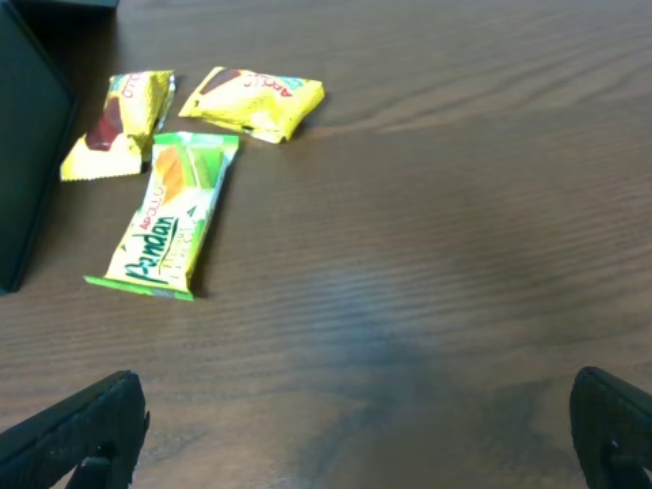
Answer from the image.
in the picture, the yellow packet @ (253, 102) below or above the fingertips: above
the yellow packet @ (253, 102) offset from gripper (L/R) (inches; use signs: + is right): -3
